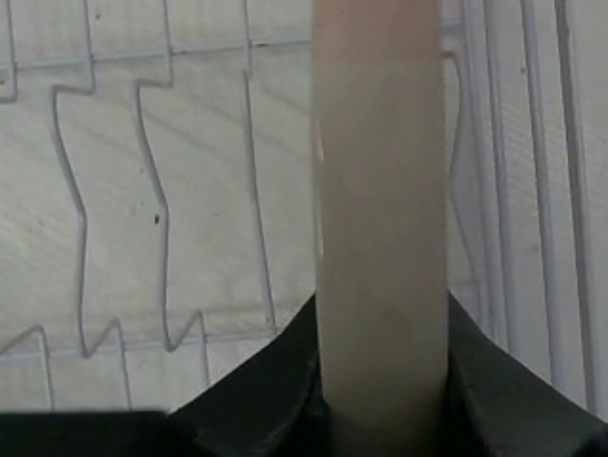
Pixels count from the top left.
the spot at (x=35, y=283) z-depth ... 13 inches.
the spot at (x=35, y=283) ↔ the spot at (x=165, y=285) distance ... 2 inches.
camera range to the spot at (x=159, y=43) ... 12 inches.
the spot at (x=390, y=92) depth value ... 4 inches.
